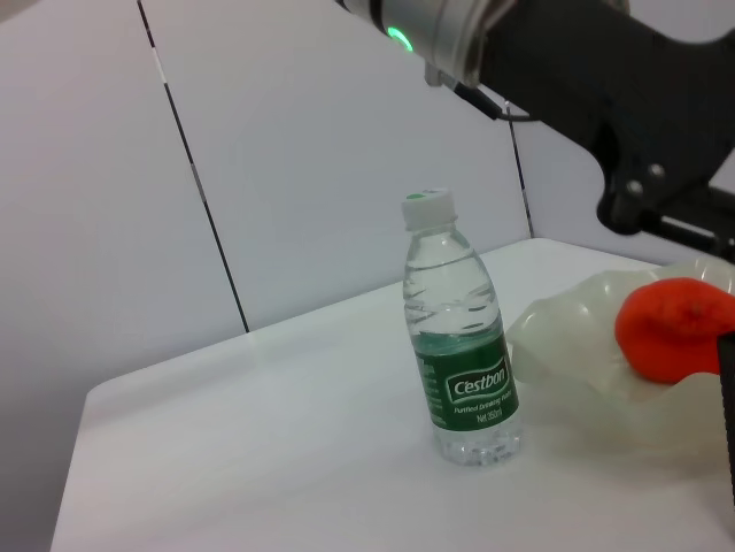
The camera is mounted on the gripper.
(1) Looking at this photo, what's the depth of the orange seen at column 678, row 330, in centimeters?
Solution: 46.5 cm
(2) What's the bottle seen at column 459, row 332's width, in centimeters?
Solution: 5.9 cm
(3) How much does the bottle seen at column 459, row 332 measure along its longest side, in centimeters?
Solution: 18.0 cm
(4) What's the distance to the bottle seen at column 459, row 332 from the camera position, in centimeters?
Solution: 42.7 cm
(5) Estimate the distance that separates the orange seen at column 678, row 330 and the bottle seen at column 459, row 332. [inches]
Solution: 6.0 in
